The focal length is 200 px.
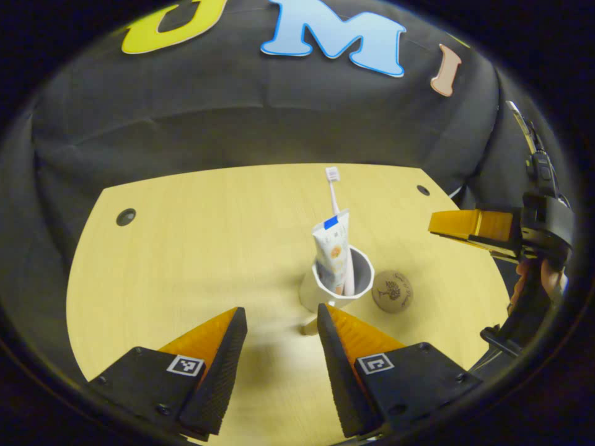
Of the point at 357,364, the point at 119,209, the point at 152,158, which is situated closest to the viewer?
the point at 357,364

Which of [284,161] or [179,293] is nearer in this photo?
[179,293]

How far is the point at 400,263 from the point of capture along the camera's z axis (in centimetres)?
39.0

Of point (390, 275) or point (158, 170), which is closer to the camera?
point (390, 275)

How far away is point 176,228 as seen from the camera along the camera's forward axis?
0.352m

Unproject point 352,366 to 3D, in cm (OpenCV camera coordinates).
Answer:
(2.8, 7.7, 6.7)

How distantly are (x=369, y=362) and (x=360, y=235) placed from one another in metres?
0.383

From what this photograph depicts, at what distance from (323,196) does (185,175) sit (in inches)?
15.28

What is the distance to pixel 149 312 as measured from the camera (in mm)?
223

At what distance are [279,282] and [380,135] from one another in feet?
1.958

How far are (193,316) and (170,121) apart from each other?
522 millimetres

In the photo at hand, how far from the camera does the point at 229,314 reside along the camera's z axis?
12.7 centimetres

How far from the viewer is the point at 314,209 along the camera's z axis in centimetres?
45.8

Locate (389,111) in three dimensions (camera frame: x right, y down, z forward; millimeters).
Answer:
(305, -404, 486)

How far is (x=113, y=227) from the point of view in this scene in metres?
0.312

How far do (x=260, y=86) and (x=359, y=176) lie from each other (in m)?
0.429

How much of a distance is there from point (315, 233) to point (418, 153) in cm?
74.0

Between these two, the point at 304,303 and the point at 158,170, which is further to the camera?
the point at 158,170

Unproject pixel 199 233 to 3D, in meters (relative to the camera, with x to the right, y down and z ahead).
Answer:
(-0.195, 0.023, 0.356)

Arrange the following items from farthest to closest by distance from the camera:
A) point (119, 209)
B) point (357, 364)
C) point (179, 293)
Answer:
point (119, 209) > point (179, 293) > point (357, 364)

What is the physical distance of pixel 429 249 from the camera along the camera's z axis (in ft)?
1.422

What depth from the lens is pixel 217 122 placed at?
423 millimetres

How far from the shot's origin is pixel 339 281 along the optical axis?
0.240 meters
